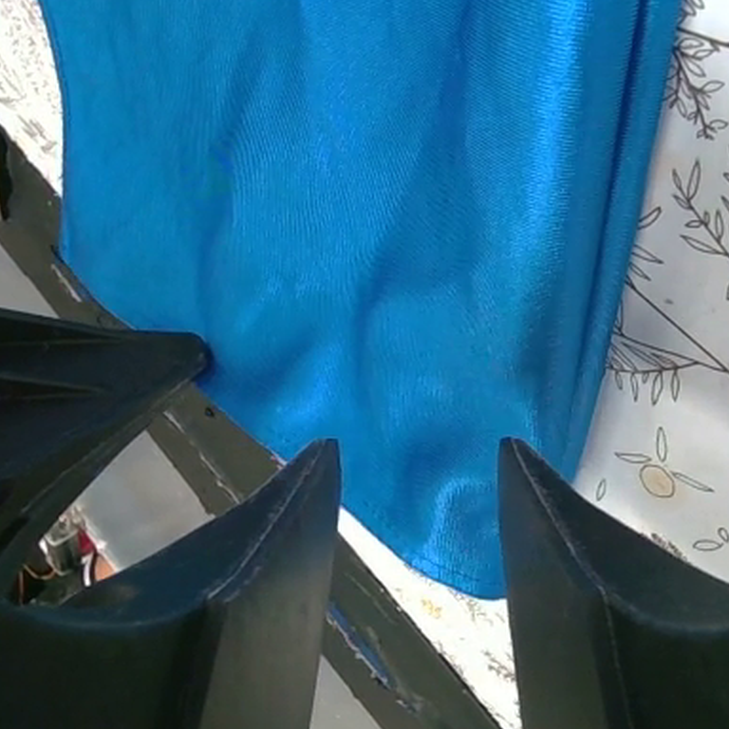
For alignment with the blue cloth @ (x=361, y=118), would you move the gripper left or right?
left
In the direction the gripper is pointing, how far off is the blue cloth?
around 7.8 cm
